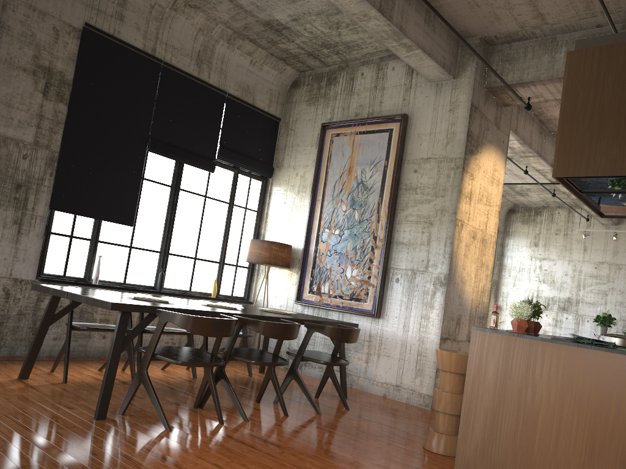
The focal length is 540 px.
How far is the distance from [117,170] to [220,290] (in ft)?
8.97

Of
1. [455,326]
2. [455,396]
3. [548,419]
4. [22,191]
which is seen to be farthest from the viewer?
[455,326]

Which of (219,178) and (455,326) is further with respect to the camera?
(219,178)

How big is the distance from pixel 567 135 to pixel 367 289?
4.41 m

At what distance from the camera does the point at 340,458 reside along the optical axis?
4.54 metres

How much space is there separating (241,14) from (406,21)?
268 centimetres

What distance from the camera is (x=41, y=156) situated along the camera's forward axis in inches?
269

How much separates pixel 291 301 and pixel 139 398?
13.0 feet

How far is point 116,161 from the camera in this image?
762 centimetres

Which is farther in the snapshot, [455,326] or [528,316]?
[455,326]

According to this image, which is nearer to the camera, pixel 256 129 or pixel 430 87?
pixel 430 87

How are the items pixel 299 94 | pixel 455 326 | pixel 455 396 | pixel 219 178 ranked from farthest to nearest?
pixel 299 94, pixel 219 178, pixel 455 326, pixel 455 396

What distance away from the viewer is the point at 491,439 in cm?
417

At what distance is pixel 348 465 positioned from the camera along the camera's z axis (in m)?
4.39

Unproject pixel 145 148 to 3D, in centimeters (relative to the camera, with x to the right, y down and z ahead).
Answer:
(-245, -152, 795)

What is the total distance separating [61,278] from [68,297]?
230 cm

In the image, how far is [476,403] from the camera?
428 centimetres

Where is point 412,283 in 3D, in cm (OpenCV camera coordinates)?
(143, 46, 779)

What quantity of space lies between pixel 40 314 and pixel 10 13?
3.68 meters

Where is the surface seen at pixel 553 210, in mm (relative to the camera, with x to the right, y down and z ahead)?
(7792, -1348, 17551)

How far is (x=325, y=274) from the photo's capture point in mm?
8756

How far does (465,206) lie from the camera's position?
771 centimetres

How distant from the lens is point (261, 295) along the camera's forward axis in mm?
9690
